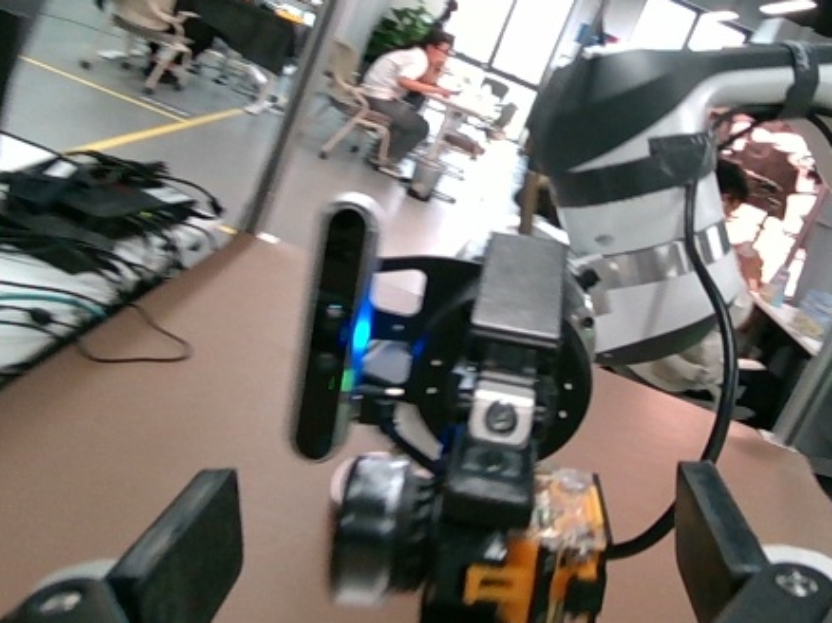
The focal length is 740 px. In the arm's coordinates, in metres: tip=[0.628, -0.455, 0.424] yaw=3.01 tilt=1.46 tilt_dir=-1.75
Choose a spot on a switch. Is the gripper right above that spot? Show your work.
Switch: at (540, 561)
Where the gripper would land: below the picture
Error right in the picture ≈ 0.039 m
Error up in the picture ≈ 0.046 m
Picture right, in the arm's axes = (cos(yaw), sin(yaw)) = (cos(3.01), sin(3.01)) = (-0.991, 0.131)
Picture up, in the arm's axes = (-sin(yaw), cos(yaw)) = (-0.131, -0.991)
Move = error right × picture right + error up × picture up = 0.039 × (-0.991, 0.131) + 0.046 × (-0.131, -0.991) = (-0.045, -0.040) m
New position = tip + move = (0.628, -0.455) + (-0.045, -0.040) = (0.583, -0.495) m
Length of the move = √((-0.045)² + (-0.040)²) = 0.060 m
Lined up (within 0.02 m)? 0.060 ≥ 0.02, so no
